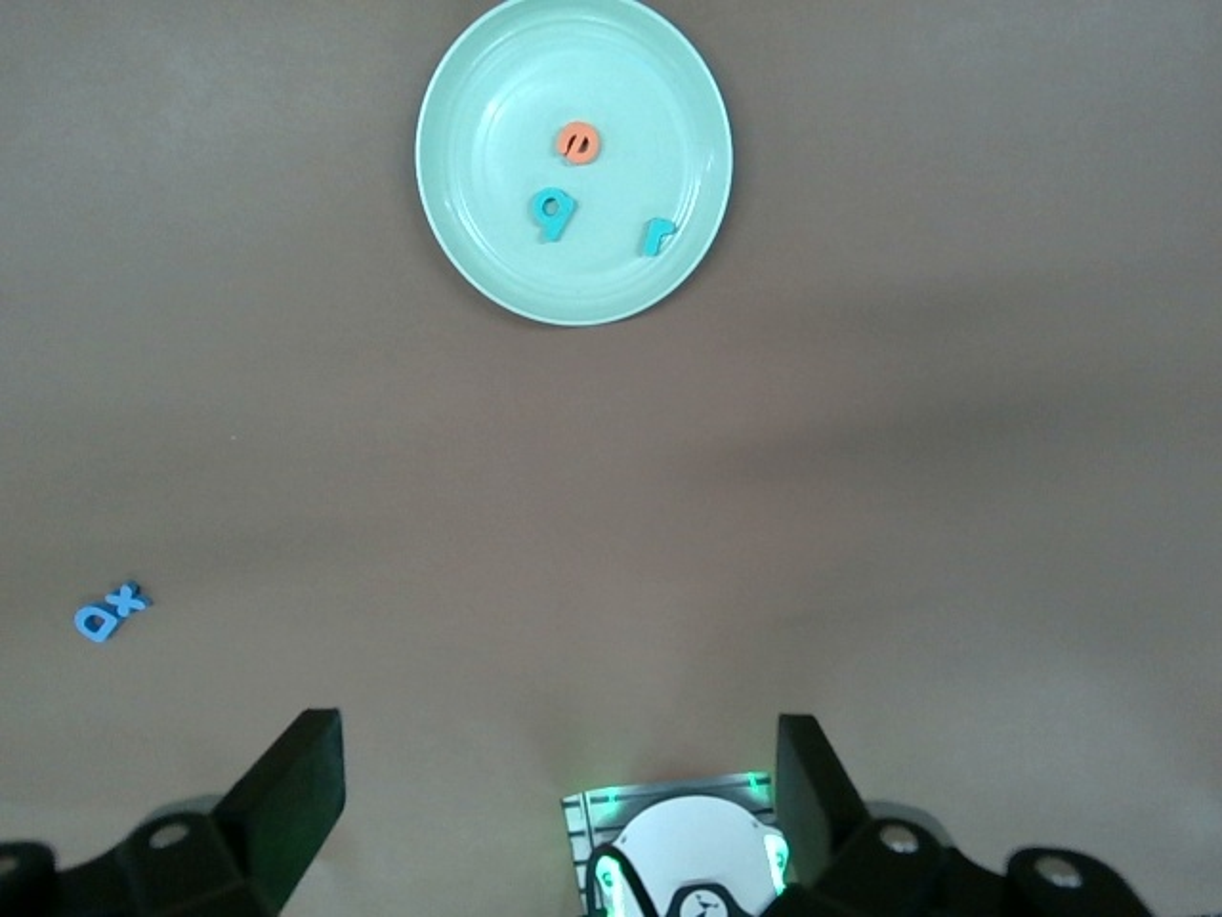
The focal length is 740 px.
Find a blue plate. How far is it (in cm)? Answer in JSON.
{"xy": [541, 65], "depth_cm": 45.7}
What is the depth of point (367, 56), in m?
0.458
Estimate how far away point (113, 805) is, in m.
0.674
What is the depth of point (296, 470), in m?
0.558
